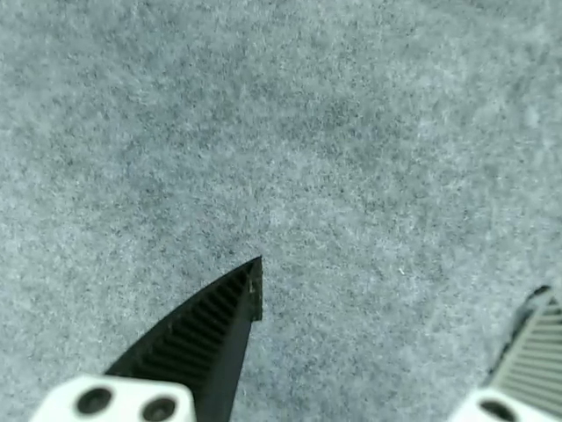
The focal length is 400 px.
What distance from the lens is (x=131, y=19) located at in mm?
187

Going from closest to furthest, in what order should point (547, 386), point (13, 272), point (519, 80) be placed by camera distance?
point (547, 386)
point (519, 80)
point (13, 272)

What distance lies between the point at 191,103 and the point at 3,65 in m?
0.103

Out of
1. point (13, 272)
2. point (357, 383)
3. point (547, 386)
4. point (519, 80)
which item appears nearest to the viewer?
point (547, 386)

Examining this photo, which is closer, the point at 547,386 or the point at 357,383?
the point at 547,386

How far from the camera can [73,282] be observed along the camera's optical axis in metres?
0.205

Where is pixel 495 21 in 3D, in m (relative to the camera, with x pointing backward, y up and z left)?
(-0.161, 0.077, -0.087)

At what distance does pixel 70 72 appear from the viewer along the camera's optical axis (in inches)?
7.66

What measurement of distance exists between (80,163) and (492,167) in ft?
0.624

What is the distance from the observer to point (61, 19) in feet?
0.633

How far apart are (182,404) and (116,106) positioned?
0.160 meters

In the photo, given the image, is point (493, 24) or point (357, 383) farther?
point (357, 383)

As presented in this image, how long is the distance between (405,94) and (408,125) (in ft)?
0.043

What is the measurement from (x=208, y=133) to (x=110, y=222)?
6.8 cm

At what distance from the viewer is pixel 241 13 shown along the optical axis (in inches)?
7.00

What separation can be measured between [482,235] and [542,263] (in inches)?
1.03

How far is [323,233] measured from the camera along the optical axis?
0.180 metres

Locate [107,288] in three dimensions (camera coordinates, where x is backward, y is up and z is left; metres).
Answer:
(-0.202, -0.039, 0.088)

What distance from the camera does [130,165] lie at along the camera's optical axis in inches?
7.63

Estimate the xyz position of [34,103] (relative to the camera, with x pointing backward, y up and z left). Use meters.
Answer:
(-0.200, 0.054, 0.123)

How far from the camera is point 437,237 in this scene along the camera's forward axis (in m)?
0.171

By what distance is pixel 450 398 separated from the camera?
177 millimetres

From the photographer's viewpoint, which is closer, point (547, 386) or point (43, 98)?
point (547, 386)
